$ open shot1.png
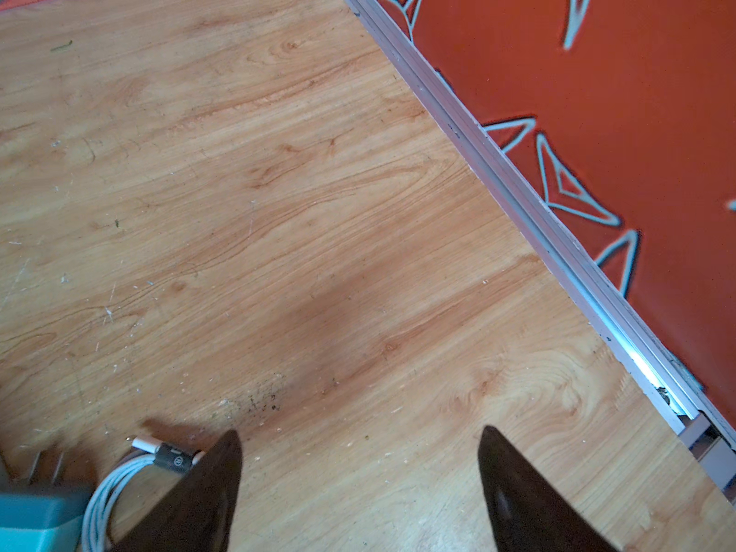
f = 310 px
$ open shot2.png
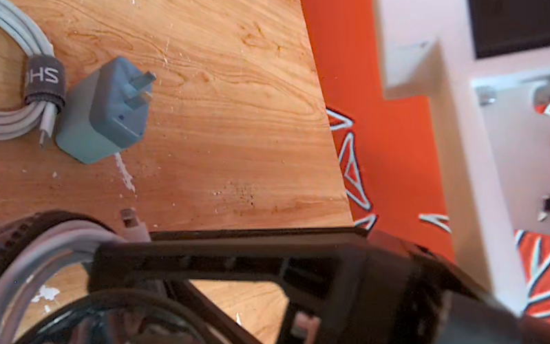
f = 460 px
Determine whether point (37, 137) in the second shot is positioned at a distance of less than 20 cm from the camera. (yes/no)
no
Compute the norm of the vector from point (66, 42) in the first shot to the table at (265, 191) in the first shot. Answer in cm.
25.9
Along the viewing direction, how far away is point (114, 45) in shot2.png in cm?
31.4
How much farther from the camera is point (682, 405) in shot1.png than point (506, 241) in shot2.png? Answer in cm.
14.8
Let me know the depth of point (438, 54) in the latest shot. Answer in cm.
12.4
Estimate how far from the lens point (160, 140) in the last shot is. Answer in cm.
32.8
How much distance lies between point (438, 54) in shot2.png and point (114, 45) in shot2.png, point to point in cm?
24.8
